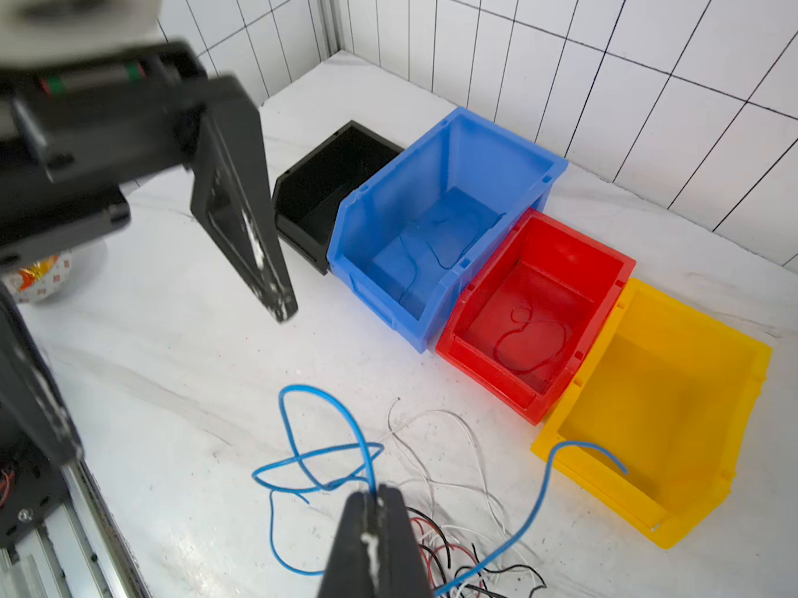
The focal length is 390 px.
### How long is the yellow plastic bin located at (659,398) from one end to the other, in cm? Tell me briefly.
That's around 18.1 centimeters.

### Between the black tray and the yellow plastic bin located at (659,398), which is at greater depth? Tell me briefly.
The black tray, by depth.

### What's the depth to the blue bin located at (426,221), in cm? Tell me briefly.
Estimated at 54.4 centimeters.

